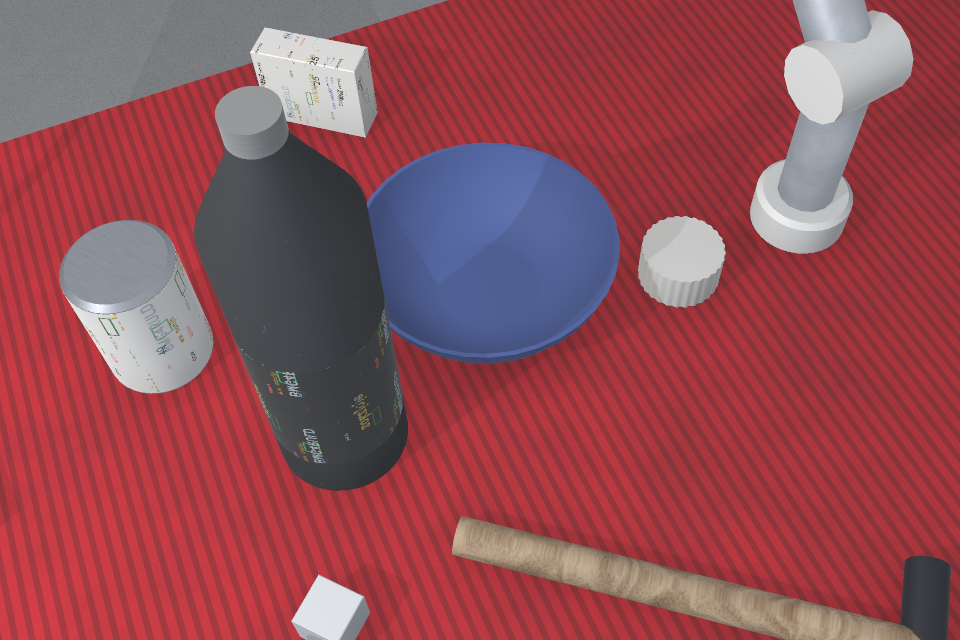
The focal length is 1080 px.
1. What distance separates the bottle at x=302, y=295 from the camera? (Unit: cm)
Estimated at 53.0 centimetres.
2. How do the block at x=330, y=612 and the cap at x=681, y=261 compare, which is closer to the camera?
Closer: the block
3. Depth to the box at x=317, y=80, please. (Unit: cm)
It's roughly 84.8 centimetres from the lens.
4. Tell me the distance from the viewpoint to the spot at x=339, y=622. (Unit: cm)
Its depth is about 63.8 centimetres.
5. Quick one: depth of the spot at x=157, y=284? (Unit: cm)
Close to 68.1 centimetres.
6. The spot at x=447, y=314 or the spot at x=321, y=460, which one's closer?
The spot at x=321, y=460, by the look of it.
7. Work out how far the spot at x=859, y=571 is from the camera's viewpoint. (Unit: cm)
About 67.7 centimetres from the camera.
